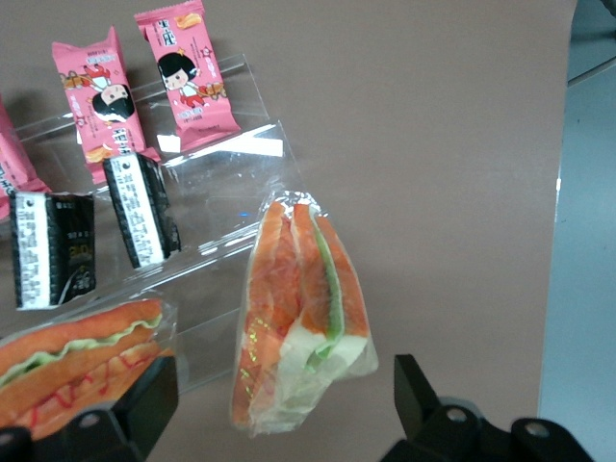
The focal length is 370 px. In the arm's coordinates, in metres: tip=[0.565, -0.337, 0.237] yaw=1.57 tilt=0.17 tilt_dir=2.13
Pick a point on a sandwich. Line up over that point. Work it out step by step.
Sandwich: at (300, 319)
Where the gripper would land: (288, 356)
Error right in the image ≈ 0.005 m
Error up in the image ≈ 0.018 m
Image right, in the arm's axes = (cos(yaw), sin(yaw)) = (cos(1.57), sin(1.57)) = (0.001, 1.000)
Image up, in the arm's axes = (-sin(yaw), cos(yaw)) = (-1.000, 0.001)
Move = error right · image right + error up · image up = 0.005 · (0.001, 1.000) + 0.018 · (-1.000, 0.001) = (-0.018, 0.005) m
New position = tip + move = (0.565, -0.337) + (-0.018, 0.005) = (0.547, -0.332) m
Length of the move = √((-0.018)² + 0.005²) = 0.019 m
Already lined up (within 0.02 m)? 0.019 < 0.02, so yes
